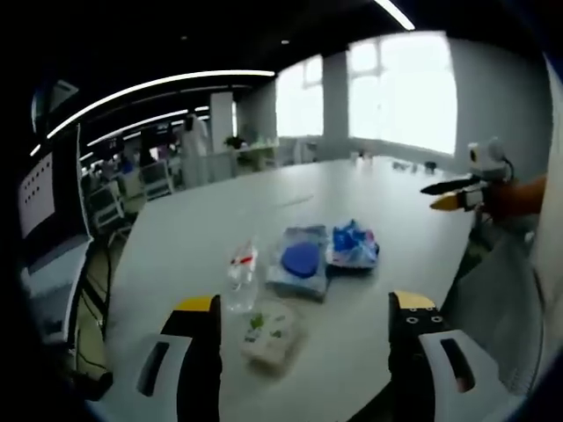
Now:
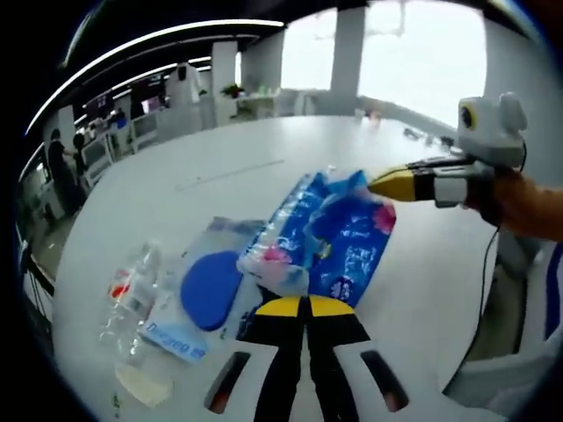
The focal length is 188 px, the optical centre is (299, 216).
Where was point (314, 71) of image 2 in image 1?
[307, 118]
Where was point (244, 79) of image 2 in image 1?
[241, 129]
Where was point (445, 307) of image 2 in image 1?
[433, 257]
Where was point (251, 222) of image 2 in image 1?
[314, 227]
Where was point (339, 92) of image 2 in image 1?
[331, 136]
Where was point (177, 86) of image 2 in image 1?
[184, 136]
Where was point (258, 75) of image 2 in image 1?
[254, 124]
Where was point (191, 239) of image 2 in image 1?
[272, 242]
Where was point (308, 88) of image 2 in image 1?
[303, 135]
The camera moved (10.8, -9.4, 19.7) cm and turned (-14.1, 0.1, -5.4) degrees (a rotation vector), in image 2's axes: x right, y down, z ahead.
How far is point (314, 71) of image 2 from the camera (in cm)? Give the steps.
In image 1: (307, 118)
Lens distortion: too large to triangulate
Estimated depth ≈ 269.8 cm
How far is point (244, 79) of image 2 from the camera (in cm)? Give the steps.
In image 1: (241, 129)
Lens distortion: too large to triangulate
Estimated depth ≈ 452.8 cm
